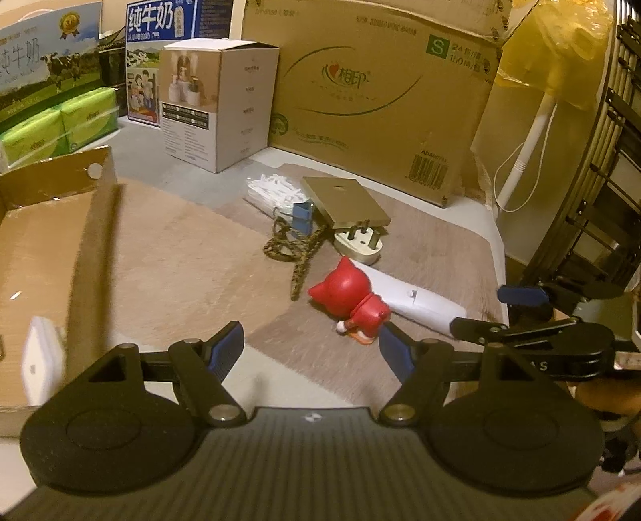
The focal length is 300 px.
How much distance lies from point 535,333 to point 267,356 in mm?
199

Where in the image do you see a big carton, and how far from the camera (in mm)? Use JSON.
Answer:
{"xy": [377, 100], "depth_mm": 383}

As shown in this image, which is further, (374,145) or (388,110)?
(374,145)

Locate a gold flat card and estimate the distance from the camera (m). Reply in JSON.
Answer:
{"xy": [345, 200], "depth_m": 0.347}

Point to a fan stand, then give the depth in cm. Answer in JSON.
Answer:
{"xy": [525, 148], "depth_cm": 67.1}

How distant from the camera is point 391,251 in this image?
1.141 ft

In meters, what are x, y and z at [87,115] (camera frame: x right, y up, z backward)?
(-0.423, 0.262, -0.397)

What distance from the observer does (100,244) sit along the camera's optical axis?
0.246 m

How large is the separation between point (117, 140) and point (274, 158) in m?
0.318

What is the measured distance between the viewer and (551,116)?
22.06 inches

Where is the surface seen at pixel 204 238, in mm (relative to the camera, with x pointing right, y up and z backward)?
(-117, 18, -310)

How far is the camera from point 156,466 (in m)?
0.040

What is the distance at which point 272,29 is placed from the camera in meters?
0.368

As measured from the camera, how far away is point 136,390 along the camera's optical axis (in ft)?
0.199

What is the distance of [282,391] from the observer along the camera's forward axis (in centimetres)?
20.9

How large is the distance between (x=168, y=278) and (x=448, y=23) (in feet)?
1.484

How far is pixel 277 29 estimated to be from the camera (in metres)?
0.366

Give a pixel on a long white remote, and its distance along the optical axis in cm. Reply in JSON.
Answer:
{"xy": [421, 307], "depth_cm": 27.3}

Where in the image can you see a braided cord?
(295,251)

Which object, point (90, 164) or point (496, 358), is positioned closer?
point (496, 358)

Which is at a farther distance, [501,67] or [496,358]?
[501,67]

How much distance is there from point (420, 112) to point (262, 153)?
260 mm

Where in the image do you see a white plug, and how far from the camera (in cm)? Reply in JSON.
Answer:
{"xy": [359, 243], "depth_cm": 32.1}
